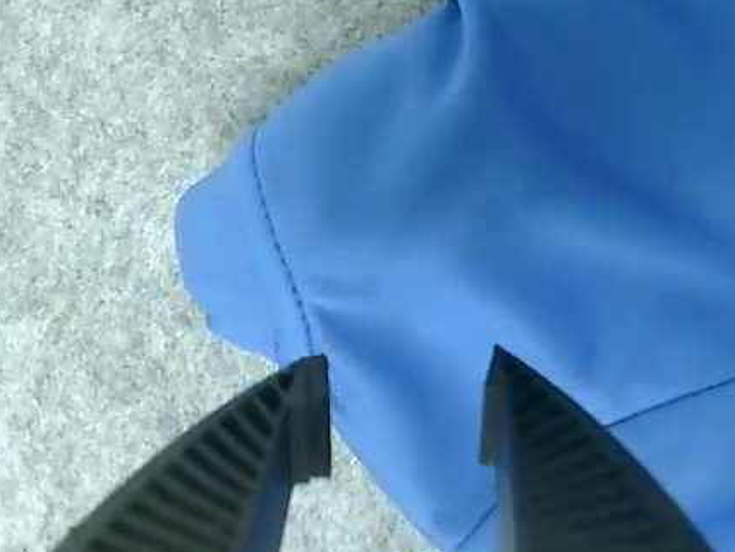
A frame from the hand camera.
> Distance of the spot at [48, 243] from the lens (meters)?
0.220 meters from the camera.
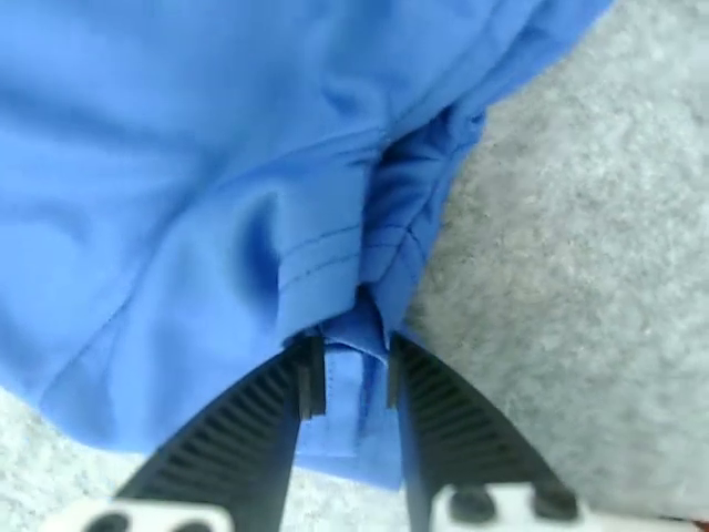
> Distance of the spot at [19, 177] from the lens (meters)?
0.143 meters from the camera.
